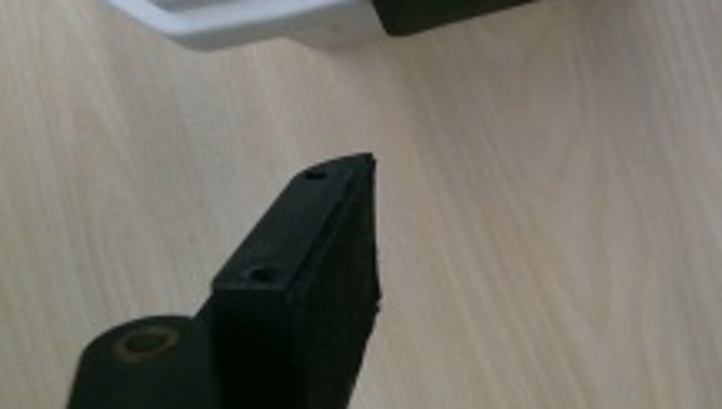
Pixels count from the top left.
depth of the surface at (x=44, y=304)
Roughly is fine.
31 centimeters

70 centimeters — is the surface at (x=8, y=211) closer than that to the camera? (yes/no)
Yes

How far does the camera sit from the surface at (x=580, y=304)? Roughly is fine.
28 centimeters

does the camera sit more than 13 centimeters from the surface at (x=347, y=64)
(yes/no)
Yes

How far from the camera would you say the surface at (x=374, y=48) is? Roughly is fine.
28 centimeters

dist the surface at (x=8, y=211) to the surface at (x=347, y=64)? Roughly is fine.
14 centimeters

